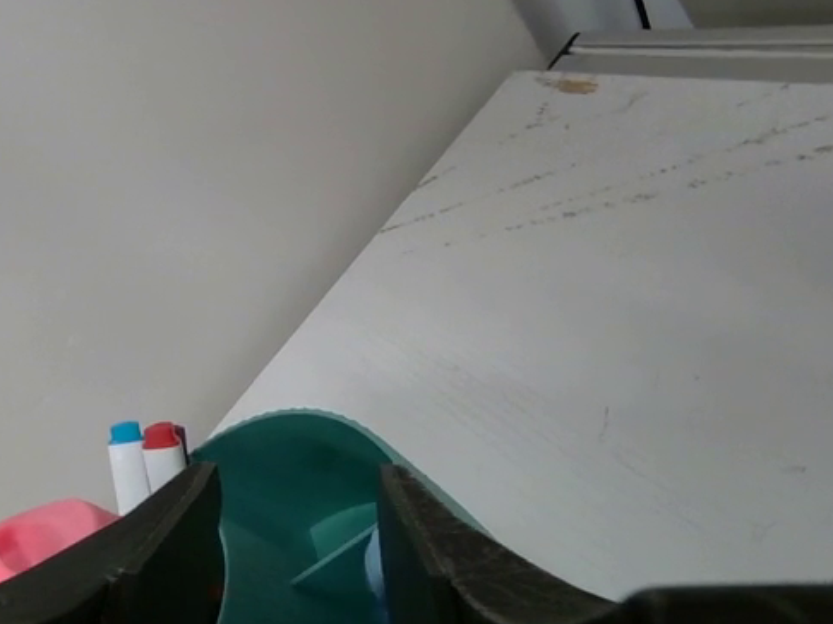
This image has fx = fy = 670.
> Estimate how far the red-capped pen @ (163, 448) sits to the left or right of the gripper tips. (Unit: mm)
Around 46 millimetres to the left.
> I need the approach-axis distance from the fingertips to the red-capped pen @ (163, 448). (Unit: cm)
Around 4.6 centimetres to go.
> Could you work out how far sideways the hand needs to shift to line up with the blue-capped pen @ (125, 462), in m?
That's 0.061 metres to the left.
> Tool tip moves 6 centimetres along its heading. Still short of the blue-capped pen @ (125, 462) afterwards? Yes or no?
no
